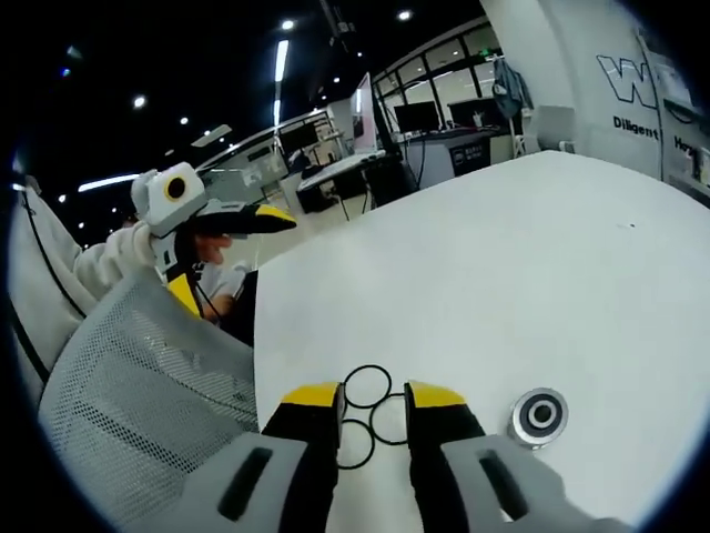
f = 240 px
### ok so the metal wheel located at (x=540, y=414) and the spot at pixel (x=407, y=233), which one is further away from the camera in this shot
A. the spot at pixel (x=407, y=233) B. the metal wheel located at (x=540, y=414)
A. the spot at pixel (x=407, y=233)

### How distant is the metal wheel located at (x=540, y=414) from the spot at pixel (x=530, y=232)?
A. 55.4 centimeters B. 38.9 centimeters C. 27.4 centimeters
C. 27.4 centimeters

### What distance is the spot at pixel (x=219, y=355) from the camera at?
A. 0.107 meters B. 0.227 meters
B. 0.227 meters

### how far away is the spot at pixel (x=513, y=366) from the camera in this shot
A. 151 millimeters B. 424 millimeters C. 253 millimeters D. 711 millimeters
A. 151 millimeters

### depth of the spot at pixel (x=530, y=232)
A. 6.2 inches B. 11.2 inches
B. 11.2 inches

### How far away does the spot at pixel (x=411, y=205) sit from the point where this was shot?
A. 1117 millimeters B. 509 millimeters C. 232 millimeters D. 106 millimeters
B. 509 millimeters

